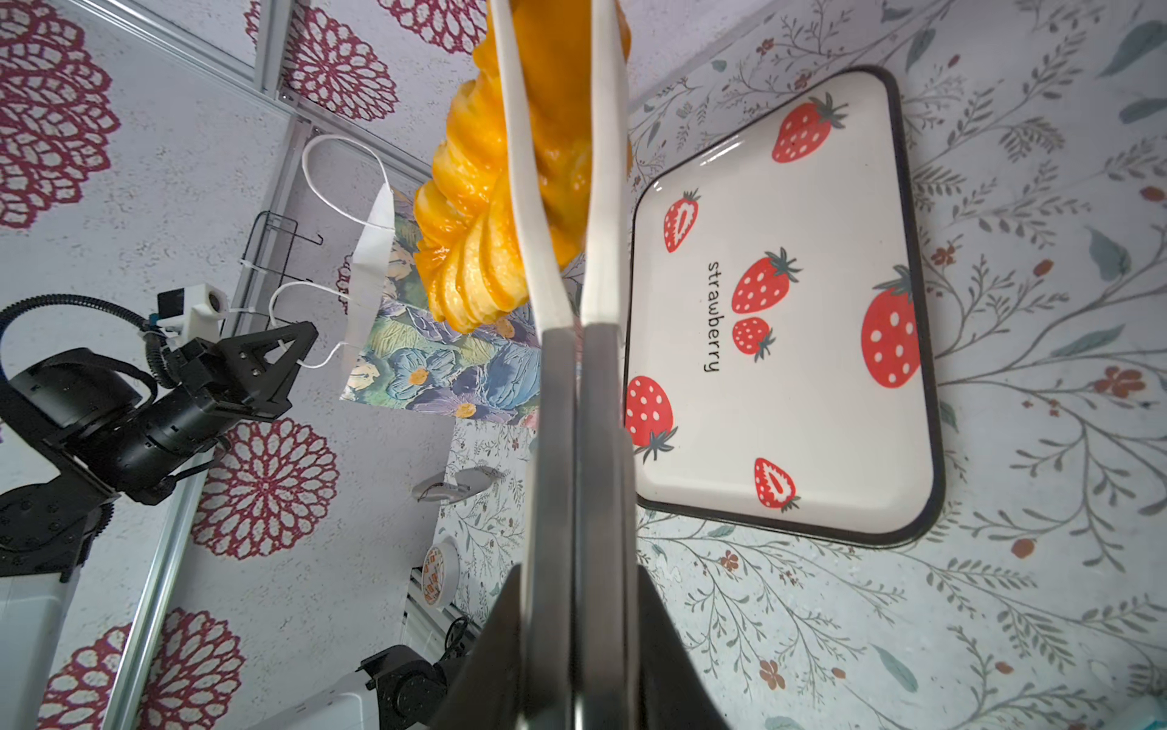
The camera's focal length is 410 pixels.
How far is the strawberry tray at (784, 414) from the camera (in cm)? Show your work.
Actual size ≈ 35.5 cm
Opposite edges: (746, 126), (795, 532)
Apparent size = sqrt((795 - 746)^2 + (532 - 126)^2) = 409 px
Depth = focal length * actual size / apparent size = 410 * 35.5 / 409 = 35.6 cm
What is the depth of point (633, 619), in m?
0.062
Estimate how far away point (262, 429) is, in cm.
67.0
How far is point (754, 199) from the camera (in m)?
0.399
